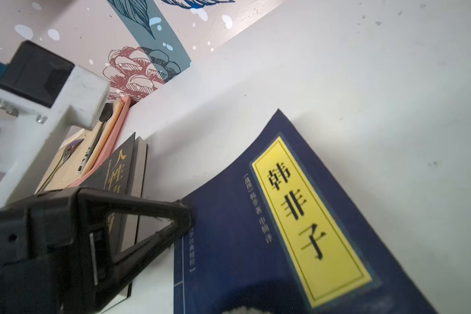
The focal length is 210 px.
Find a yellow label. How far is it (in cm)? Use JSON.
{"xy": [328, 265], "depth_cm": 8.7}
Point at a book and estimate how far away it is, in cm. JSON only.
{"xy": [281, 249], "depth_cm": 10.2}
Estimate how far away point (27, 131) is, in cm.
12.2
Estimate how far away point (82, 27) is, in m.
0.425
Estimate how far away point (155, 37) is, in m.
0.432
